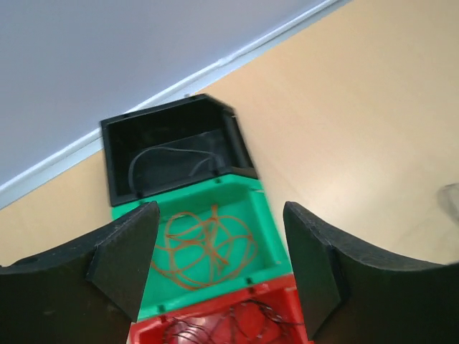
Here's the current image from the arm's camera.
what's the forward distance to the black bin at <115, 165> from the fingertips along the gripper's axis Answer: about 14.2 centimeters
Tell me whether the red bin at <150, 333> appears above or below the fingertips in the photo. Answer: below
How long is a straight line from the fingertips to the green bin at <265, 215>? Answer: about 19.9 centimeters
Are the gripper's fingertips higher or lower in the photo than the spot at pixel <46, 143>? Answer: lower
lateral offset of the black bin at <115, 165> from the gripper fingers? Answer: 13.4 centimeters to the left
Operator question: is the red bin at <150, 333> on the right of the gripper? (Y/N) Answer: N
